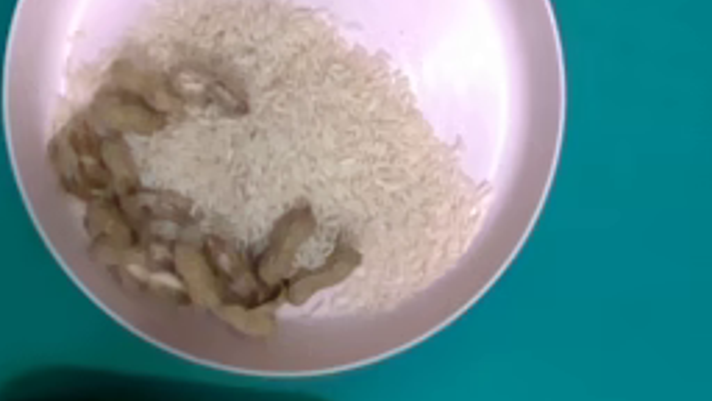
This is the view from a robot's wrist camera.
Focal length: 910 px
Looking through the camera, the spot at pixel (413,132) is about 316 millimetres away.
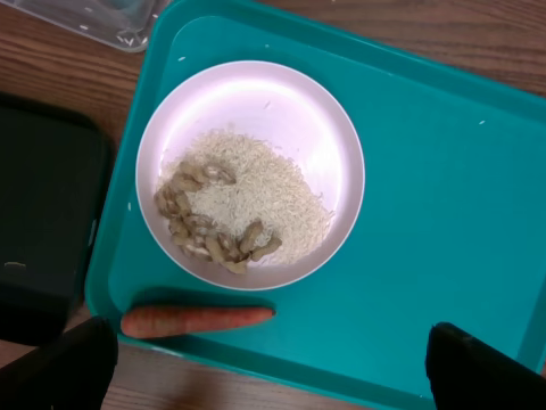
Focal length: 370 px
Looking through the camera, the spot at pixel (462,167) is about 327 millimetres away.
